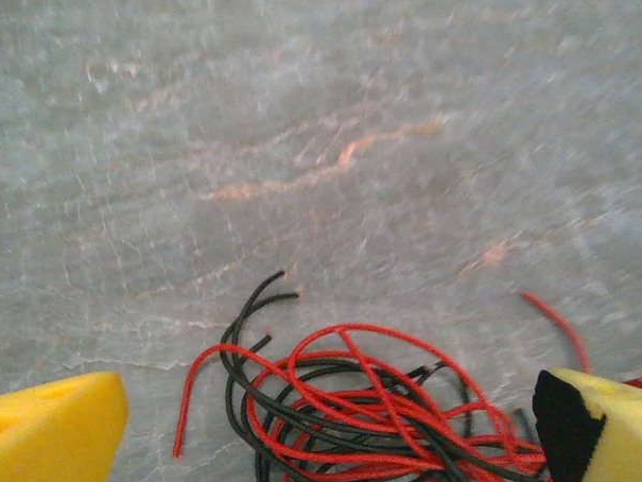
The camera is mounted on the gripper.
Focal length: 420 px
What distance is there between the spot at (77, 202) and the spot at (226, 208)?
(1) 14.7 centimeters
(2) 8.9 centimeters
2
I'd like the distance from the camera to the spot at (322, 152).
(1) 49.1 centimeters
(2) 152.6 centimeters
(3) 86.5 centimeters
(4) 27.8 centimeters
4
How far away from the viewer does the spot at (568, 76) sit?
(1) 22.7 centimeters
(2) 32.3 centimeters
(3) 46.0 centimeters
2
